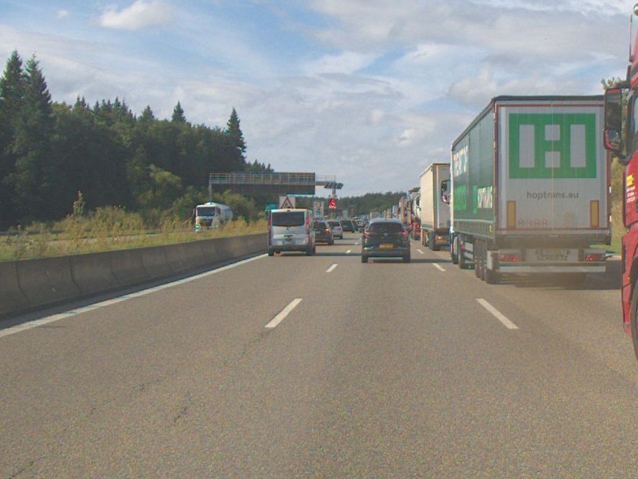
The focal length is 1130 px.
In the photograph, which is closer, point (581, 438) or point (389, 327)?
point (581, 438)

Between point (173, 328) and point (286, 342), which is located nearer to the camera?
point (286, 342)

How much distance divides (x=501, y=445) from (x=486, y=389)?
2.64 meters

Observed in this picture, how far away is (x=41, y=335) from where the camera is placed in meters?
15.7

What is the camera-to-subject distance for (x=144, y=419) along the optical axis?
892cm

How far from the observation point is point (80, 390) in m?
10.6

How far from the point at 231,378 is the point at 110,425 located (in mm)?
2727

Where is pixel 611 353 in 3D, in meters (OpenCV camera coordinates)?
(3.41, 1.27, 12.96)

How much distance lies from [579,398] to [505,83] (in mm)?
15060

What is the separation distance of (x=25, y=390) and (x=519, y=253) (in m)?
15.4

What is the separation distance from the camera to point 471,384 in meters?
10.7

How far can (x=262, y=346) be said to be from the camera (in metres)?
14.2

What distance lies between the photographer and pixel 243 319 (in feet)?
58.4

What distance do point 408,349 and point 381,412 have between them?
4.43 m

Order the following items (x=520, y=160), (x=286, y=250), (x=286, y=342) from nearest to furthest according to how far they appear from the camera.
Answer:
1. (x=286, y=342)
2. (x=520, y=160)
3. (x=286, y=250)

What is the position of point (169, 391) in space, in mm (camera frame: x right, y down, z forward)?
(-1358, 1321, 10494)

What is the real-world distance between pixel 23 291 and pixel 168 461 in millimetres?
14280

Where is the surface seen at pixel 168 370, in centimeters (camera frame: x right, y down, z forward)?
(-154, 128, 1182)

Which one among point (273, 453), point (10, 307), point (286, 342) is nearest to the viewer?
point (273, 453)

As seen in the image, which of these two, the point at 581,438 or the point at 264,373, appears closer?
the point at 581,438

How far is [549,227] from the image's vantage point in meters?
24.1

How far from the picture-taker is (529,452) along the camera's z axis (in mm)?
7504

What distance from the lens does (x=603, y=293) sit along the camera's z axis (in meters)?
23.1
